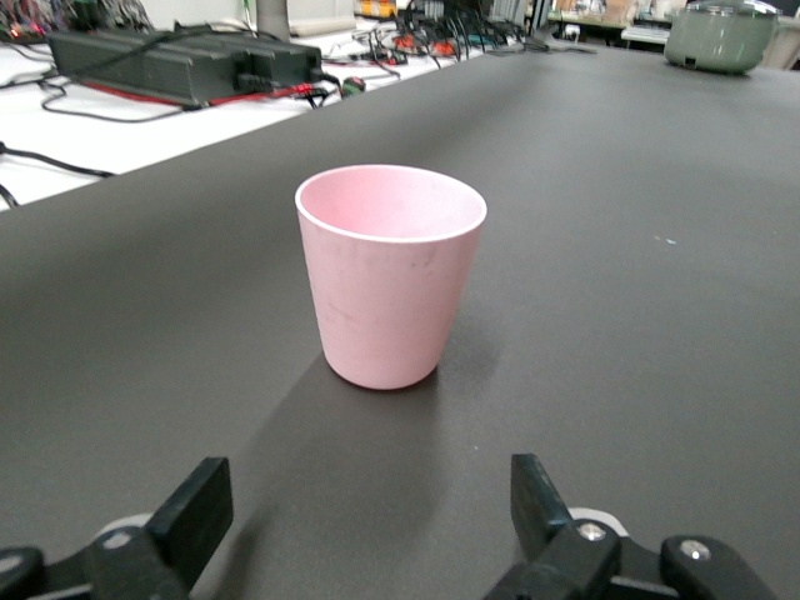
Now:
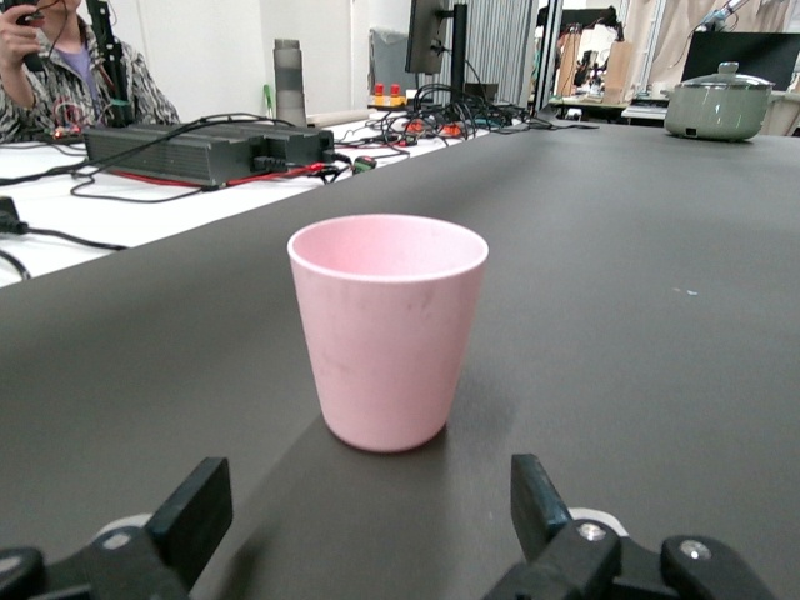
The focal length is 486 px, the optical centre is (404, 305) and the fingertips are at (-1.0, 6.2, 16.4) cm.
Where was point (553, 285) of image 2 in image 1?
[540, 229]
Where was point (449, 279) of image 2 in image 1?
[450, 240]
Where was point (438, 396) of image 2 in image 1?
[432, 343]
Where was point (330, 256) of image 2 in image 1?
[336, 209]
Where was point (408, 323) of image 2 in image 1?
[410, 279]
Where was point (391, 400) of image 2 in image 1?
[391, 345]
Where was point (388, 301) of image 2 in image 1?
[393, 260]
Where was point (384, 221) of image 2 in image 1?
[386, 172]
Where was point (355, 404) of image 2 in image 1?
[357, 348]
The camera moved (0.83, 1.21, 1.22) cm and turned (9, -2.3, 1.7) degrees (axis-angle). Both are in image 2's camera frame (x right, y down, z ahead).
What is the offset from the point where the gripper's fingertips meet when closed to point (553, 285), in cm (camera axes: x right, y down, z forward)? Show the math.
Match in image 1: (540, 229)
Lens distortion: small
Without the rotation = (540, 229) rotated by (-9, 2.3, -1.7) degrees = (558, 301)
Shift in y = 301 − 285 = 16 px
Pixels from centre = 301 − 305 = -4 px
Depth = (focal length × move down − pixels from centre × move ahead) / shift = (486 × 1.21 − (-4) × 1.22) / 16 = (588.06 − (-4.88)) / 16 = 592.94 / 16 = 37.1 cm
Right of the camera = (x − centre x) × depth / focal length = (553 − 404) × 37.1 / 486 = 11.4 cm
Down from the camera = (y − centre y) × depth / focal length = (285 − 305) × 37.1 / 486 = -1.5 cm
From the fingertips = (right, down, depth) − fingertips = (11.4, -1.5, 37.1) − (-1.0, 6.2, 16.4) = (12.4, -7.7, 20.7) cm
Would closing now pinch that exact spot? no
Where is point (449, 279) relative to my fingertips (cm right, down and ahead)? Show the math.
Match in image 1: (450, 240)
Lens distortion: small
Without the rotation = (450, 240) rotated by (-9, 2.3, -1.7) degrees = (468, 315)
Shift in y = 315 − 279 = 36 px
Pixels from centre = 315 − 305 = 10 px
Depth = (focal length × move down − pixels from centre × move ahead) / shift = (486 × 1.21 − 10 × 1.22) / 36 = (588.06 − 12.2) / 36 = 575.86 / 36 = 16.0 cm
Right of the camera = (x − centre x) × depth / focal length = (449 − 404) × 16.0 / 486 = 1.5 cm
Down from the camera = (y − centre y) × depth / focal length = (279 − 305) × 16.0 / 486 = -0.9 cm
From the fingertips = (right, down, depth) − fingertips = (1.5, -0.9, 16.0) − (-1.0, 6.2, 16.4) = (2.5, -7.1, -0.4) cm
Would closing now pinch that exact spot? no
